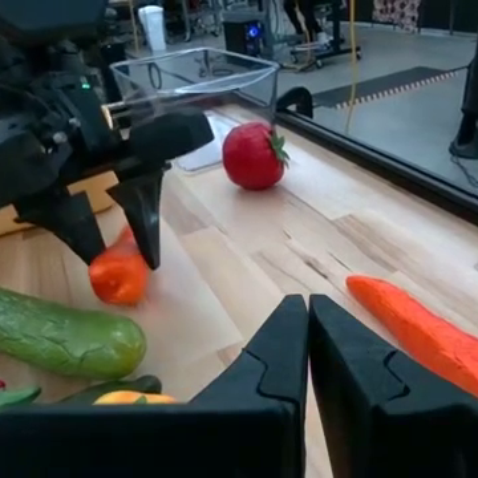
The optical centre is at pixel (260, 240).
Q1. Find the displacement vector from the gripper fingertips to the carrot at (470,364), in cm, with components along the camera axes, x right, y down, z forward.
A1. (9.0, 4.3, 10.4)

